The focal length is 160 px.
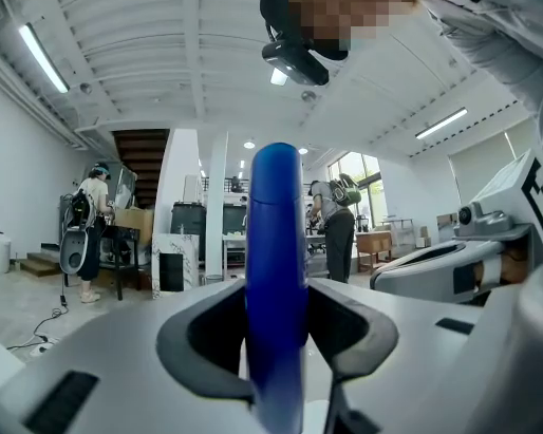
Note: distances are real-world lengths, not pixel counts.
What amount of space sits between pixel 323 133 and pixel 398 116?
150.4 centimetres

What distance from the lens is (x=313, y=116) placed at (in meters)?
2.27

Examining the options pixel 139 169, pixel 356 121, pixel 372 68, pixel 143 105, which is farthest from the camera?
pixel 139 169

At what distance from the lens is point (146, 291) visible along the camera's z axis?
5.343ft

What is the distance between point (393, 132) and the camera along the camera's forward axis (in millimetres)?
2478

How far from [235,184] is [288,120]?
3.94 metres

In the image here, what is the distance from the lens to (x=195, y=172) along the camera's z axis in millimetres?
4117

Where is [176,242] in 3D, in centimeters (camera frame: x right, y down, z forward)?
(-97.3, 27.4, 151.6)

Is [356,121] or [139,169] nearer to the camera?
[356,121]

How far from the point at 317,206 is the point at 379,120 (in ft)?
7.54

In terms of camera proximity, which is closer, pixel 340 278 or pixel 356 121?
pixel 340 278

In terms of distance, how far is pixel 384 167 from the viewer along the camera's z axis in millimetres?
4389

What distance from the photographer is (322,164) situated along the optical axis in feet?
20.33

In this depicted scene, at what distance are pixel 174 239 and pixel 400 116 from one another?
4.02 meters

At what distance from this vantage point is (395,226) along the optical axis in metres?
3.85

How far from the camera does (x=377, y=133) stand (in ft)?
8.83

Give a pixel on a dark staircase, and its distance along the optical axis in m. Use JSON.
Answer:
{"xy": [141, 162], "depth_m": 2.715}

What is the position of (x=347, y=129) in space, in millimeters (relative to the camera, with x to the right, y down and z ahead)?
(1497, -1720, 2679)
